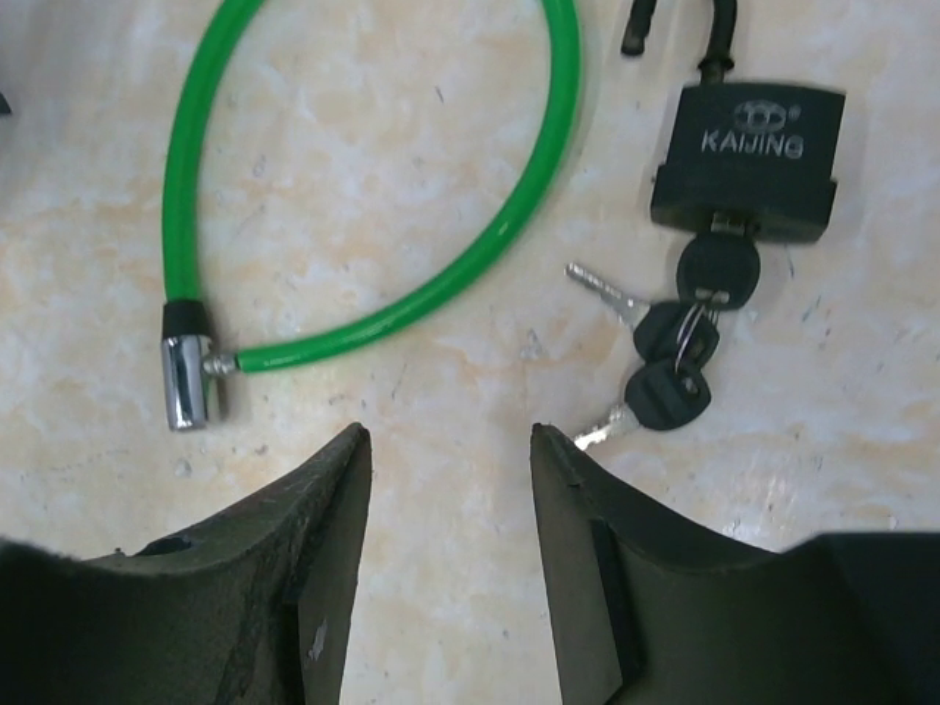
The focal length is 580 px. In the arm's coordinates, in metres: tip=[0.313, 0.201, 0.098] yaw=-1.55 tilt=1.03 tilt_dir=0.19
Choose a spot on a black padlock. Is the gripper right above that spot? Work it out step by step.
Black padlock: at (749, 159)
Going straight down, the gripper lands at: (513, 435)
Gap right in the image ≈ 0.086 m
Gap up in the image ≈ 0.091 m
Image right, in the arm's axes = (cos(yaw), sin(yaw)) = (cos(-1.55), sin(-1.55)) = (0.021, -1.000)
Image up, in the arm's axes = (-sin(yaw), cos(yaw)) = (1.000, 0.021)
Move = gap right · image right + gap up · image up = 0.086 · (0.021, -1.000) + 0.091 · (1.000, 0.021) = (0.093, -0.084) m
Goal = tip + move = (0.313, 0.201) + (0.093, -0.084) = (0.406, 0.117) m
Distance to move = √(0.093² + (-0.084)²) = 0.125 m
Lined up (within 0.02 m)? 0.125 ≥ 0.02, so no
